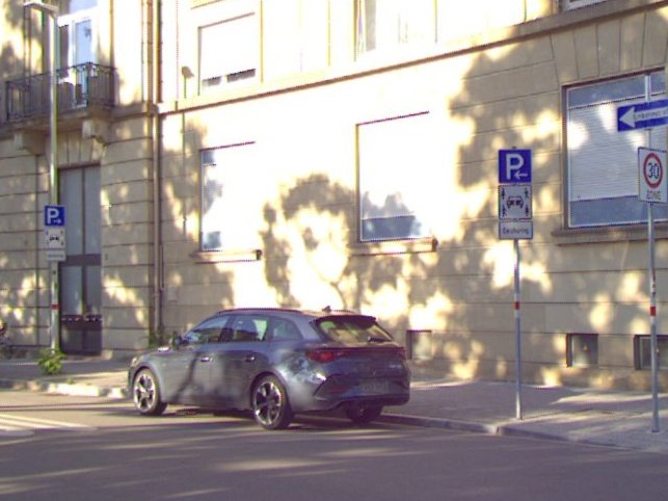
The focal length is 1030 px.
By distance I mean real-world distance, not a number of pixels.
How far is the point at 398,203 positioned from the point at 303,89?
124 inches

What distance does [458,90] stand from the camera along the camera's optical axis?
17304 mm

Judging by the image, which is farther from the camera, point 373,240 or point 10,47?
point 10,47

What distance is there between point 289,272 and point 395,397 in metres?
7.96

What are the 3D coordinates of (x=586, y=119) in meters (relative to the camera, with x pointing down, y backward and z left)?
(-1.92, -15.57, -3.85)

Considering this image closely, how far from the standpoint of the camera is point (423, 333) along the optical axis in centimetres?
1793

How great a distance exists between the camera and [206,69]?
2200 centimetres

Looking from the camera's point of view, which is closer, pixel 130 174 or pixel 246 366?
pixel 246 366

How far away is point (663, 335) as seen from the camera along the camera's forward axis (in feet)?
48.1

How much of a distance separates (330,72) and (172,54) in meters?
4.88

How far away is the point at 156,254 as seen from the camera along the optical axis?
22688mm

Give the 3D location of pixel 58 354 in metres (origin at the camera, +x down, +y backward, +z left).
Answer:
(2.40, -24.72, 6.53)

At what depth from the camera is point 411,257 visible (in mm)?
17962

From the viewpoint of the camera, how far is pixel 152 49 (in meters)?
22.8

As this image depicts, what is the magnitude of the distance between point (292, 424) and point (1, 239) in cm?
1584

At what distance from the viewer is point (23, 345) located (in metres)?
25.4

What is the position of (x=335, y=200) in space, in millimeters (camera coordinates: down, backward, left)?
(-916, -19366, -39)

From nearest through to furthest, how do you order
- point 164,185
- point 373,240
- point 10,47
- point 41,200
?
1. point 373,240
2. point 41,200
3. point 164,185
4. point 10,47

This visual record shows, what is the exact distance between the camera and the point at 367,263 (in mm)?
18728

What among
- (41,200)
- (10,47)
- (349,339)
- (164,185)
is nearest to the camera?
(349,339)

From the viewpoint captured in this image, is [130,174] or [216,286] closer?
[216,286]

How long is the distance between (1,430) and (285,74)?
10202 mm

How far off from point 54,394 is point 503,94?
9.00 meters
